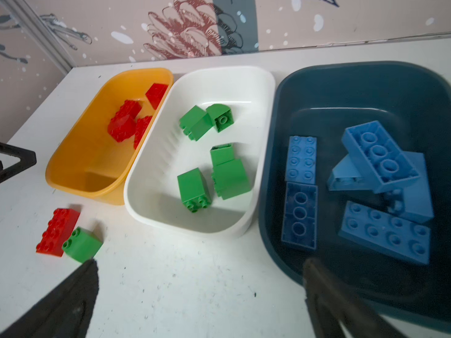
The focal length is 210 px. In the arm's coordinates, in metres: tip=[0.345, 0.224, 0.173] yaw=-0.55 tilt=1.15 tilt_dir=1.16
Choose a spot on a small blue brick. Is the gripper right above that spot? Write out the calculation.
Small blue brick: pixel (393, 236)
Going straight down, the gripper lands at: (246, 299)
Error right in the picture ~ 0.141 m
Error up in the picture ~ 0.038 m
Picture right, in the arm's axes = (cos(yaw), sin(yaw)) = (cos(-0.55), sin(-0.55)) = (0.853, -0.523)
Picture up, in the arm's axes = (-sin(yaw), cos(yaw)) = (0.523, 0.853)
Move = error right * picture right + error up * picture up = 0.141 * (0.853, -0.523) + 0.038 * (0.523, 0.853) = (0.140, -0.041) m
Target = tip + move = (0.345, 0.224) + (0.140, -0.041) = (0.485, 0.183) m
Distance to move = sqrt(0.140**2 + (-0.041)**2) = 0.146 m
Lined up (within 0.02 m)? 0.146 >= 0.02, so no
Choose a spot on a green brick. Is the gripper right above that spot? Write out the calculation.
Green brick: pixel (194, 195)
Going straight down, the gripper lands at: (246, 299)
Error right in the picture ~ -0.044 m
Error up in the picture ~ 0.099 m
Picture right, in the arm's axes = (cos(yaw), sin(yaw)) = (cos(-0.55), sin(-0.55)) = (0.853, -0.523)
Picture up, in the arm's axes = (-sin(yaw), cos(yaw)) = (0.523, 0.853)
Move = error right * picture right + error up * picture up = -0.044 * (0.853, -0.523) + 0.099 * (0.523, 0.853) = (0.014, 0.107) m
Target = tip + move = (0.345, 0.224) + (0.014, 0.107) = (0.359, 0.331) m
Distance to move = sqrt(0.014**2 + 0.107**2) = 0.108 m
Lined up (within 0.02 m)? 0.108 >= 0.02, so no
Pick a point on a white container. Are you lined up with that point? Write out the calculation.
White container: pixel (242, 86)
Going straight down, the gripper lands at: (246, 299)
Error right in the picture ~ 0.037 m
Error up in the picture ~ 0.265 m
Picture right, in the arm's axes = (cos(yaw), sin(yaw)) = (cos(-0.55), sin(-0.55)) = (0.853, -0.523)
Picture up, in the arm's axes = (-sin(yaw), cos(yaw)) = (0.523, 0.853)
Move = error right * picture right + error up * picture up = 0.037 * (0.853, -0.523) + 0.265 * (0.523, 0.853) = (0.170, 0.207) m
Target = tip + move = (0.345, 0.224) + (0.170, 0.207) = (0.515, 0.431) m
Distance to move = sqrt(0.170**2 + 0.207**2) = 0.268 m
Lined up (within 0.02 m)? 0.268 >= 0.02, so no
